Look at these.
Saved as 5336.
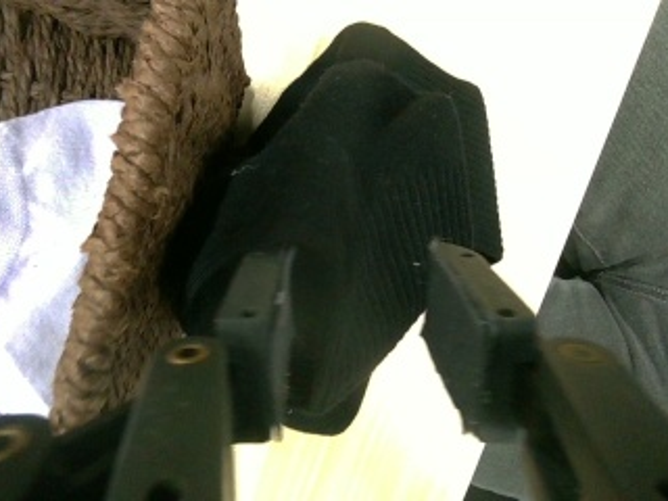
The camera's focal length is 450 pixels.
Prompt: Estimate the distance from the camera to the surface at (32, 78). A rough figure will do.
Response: It's about 0.17 m away.

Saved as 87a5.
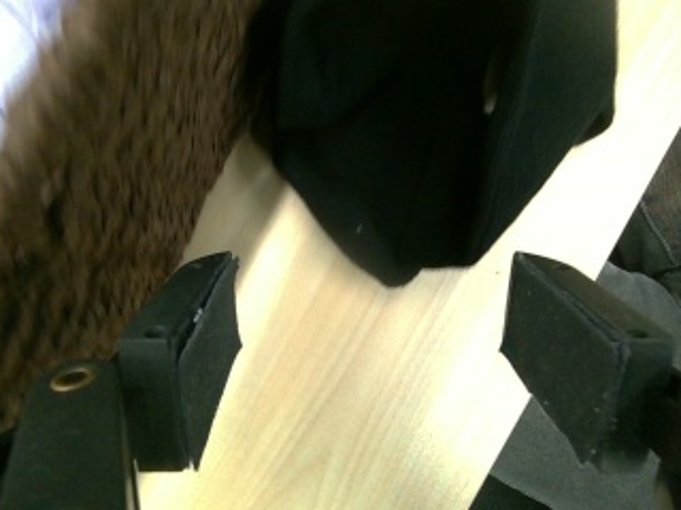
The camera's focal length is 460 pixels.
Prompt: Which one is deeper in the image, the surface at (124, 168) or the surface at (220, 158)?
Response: The more distant is the surface at (220, 158).

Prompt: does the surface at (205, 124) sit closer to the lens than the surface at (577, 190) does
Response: Yes

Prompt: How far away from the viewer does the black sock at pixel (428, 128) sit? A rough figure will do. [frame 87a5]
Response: About 0.19 m.

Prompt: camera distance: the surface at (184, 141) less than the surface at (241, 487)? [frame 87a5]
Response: Yes

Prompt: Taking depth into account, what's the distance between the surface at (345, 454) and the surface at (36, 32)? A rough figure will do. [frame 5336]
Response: Close to 0.23 m.

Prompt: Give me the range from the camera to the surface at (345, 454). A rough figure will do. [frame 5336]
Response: Somewhere near 0.23 m.

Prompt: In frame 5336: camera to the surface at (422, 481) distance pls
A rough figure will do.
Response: 0.24 m, roughly.

